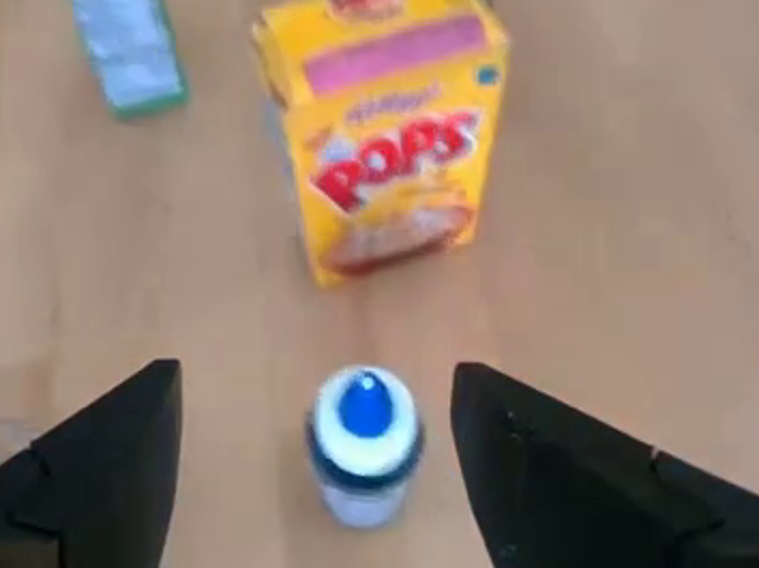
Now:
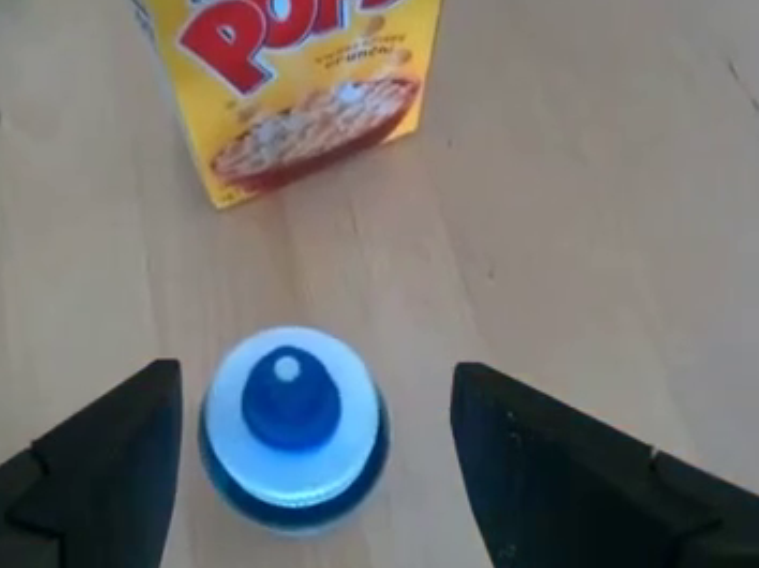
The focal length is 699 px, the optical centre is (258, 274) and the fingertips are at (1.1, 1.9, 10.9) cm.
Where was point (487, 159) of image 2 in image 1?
[524, 268]
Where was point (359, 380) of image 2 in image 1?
[407, 402]
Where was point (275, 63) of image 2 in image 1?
[371, 195]
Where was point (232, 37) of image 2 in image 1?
[344, 180]
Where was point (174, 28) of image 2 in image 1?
[308, 174]
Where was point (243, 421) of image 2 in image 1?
[337, 415]
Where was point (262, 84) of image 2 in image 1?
[361, 208]
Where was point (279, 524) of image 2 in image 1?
[348, 487]
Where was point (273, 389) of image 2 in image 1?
[359, 394]
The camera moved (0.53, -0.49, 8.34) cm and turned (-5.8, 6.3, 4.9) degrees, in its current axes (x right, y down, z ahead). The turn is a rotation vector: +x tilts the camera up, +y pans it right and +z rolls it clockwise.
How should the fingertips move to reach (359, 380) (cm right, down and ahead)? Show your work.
Same point in image 1: (407, 402)
Lens distortion: small
Corrected for the turn = (407, 402) rotated by (5.8, -6.3, -4.9) degrees = (334, 319)
Disparity in y = 319 - 380 = -61 px
Pixels from centre = 319 - 274 = 45 px
Depth = (focal length * move down - pixels from centre * move ahead) / disparity = (699 * (-0.49) - 45 * 8.34) / (-61) = (-342.51 - 375.3) / (-61) = -717.81 / (-61) = 11.8 cm
Right of the camera = (x - centre x) * depth / focal length = (359 - 258) * 11.8 / 699 = 1.7 cm
Down from the camera = (y - centre y) * depth / focal length = (380 - 274) * 11.8 / 699 = 1.8 cm
Offset = (right, down, depth) - fingertips = (1.7, 1.8, 11.8) - (1.1, 1.9, 10.9) = (0.6, -0.1, 0.9) cm
Is that point where the fingertips would close? maybe
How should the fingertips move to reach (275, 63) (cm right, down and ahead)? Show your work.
Same point in image 1: (371, 195)
Lens distortion: small
Corrected for the turn = (371, 195) rotated by (5.8, -6.3, -4.9) degrees = (284, 117)
Disparity in y = 117 - 63 = 54 px
Pixels from centre = 117 - 274 = -157 px
Depth = (focal length * move down - pixels from centre * move ahead) / disparity = (699 * (-0.49) - (-157) * 8.34) / 54 = (-342.51 - (-1309.38)) / 54 = 966.87 / 54 = 17.9 cm
Right of the camera = (x - centre x) * depth / focal length = (275 - 258) * 17.9 / 699 = 0.4 cm
Down from the camera = (y - centre y) * depth / focal length = (63 - 274) * 17.9 / 699 = -5.4 cm
Offset = (right, down, depth) - fingertips = (0.4, -5.4, 17.9) - (1.1, 1.9, 10.9) = (-0.7, -7.3, 7.0) cm
Is that point where the fingertips would close? no
